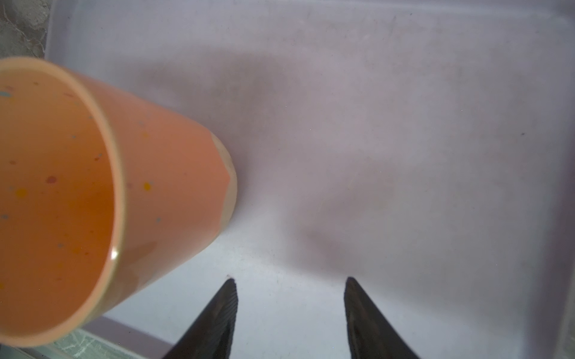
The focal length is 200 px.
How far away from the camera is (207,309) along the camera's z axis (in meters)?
0.076

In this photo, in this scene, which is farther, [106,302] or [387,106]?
[387,106]

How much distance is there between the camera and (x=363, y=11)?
0.133 m

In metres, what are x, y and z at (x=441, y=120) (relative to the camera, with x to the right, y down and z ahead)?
(0.096, -0.032, 0.125)

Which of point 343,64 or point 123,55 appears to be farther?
point 123,55

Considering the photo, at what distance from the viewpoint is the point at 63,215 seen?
108 mm

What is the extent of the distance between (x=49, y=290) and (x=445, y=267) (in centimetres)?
20.3

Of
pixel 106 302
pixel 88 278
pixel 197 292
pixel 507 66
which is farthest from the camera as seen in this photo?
pixel 197 292

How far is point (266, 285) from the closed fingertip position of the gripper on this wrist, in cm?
5.9

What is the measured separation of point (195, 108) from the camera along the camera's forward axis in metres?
0.156

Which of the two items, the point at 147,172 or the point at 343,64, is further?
the point at 343,64

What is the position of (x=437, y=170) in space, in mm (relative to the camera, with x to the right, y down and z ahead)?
(93, -3, 126)

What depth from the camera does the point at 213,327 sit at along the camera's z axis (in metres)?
0.071

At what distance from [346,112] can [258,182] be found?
0.076m

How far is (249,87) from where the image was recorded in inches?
5.83

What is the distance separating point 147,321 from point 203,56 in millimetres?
204

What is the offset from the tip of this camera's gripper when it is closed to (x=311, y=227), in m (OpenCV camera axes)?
(0.016, -0.018, 0.045)

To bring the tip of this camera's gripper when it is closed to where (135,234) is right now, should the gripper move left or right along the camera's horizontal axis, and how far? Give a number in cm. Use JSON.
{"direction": "left", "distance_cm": 4.7}

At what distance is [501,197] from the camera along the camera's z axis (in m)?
0.120

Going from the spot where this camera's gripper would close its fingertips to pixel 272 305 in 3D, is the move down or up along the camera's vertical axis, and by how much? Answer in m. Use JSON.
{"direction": "down", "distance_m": 0.037}

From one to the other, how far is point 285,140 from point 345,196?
0.179 feet

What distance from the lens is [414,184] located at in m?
0.128

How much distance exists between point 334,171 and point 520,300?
0.128 meters

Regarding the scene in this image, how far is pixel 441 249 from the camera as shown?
0.126 metres

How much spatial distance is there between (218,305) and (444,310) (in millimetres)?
138

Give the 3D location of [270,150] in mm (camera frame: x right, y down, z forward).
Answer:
(-12, -17, 145)

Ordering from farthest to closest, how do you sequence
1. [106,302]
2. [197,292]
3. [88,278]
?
[197,292]
[88,278]
[106,302]
